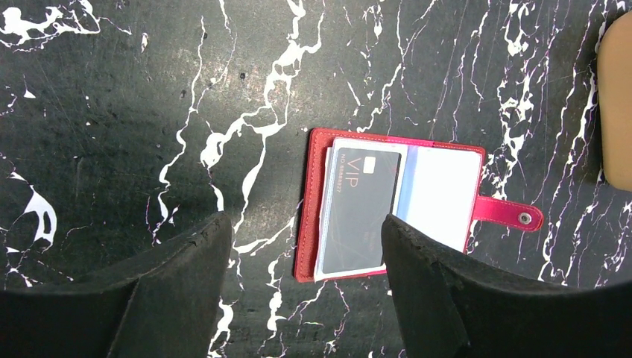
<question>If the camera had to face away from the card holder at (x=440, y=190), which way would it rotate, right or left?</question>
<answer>left</answer>
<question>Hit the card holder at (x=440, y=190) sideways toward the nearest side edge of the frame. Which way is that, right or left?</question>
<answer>right</answer>
